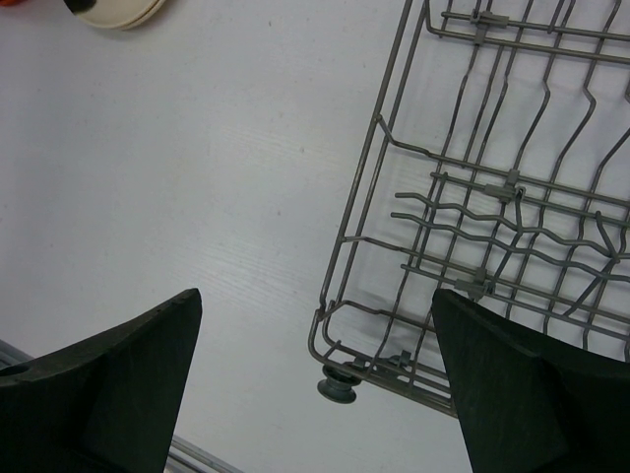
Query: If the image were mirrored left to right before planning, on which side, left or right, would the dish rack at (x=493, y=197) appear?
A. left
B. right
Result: A
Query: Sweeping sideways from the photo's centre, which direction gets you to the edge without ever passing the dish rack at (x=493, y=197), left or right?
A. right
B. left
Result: B
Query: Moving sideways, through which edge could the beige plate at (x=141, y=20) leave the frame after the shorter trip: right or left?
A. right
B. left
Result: B
